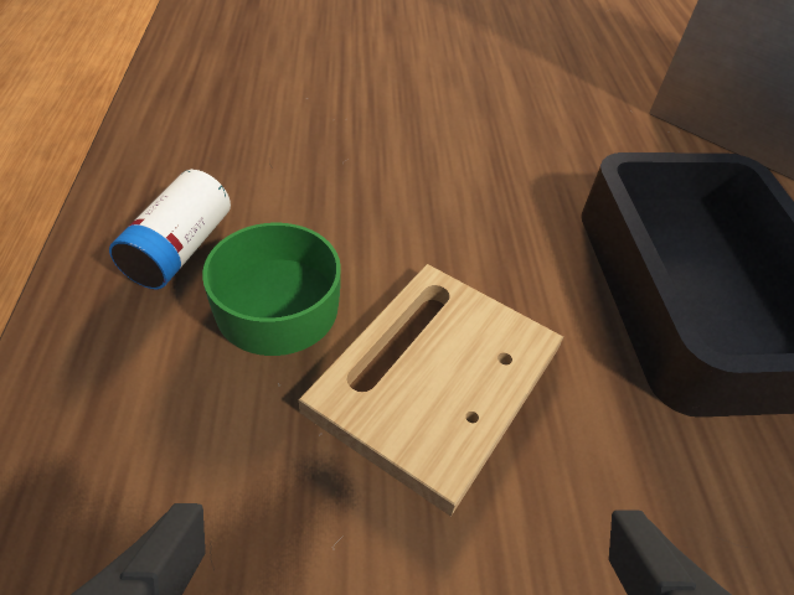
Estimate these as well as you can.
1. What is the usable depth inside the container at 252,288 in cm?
Roughly 2 cm.
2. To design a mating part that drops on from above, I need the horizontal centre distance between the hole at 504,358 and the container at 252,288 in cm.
Roughly 9 cm.
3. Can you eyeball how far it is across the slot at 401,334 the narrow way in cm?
Roughly 1 cm.
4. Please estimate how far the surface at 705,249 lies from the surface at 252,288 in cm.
Roughly 21 cm.
